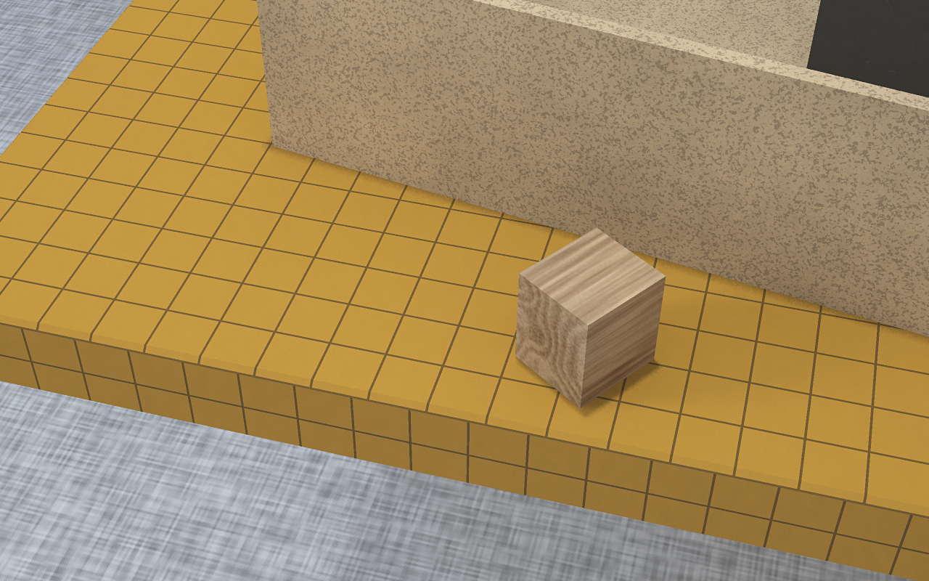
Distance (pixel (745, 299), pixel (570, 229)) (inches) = 2.3
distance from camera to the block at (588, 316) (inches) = 14.3
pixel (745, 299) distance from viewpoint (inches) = 16.3
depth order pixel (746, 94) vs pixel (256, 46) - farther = pixel (256, 46)
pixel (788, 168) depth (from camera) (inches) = 15.3
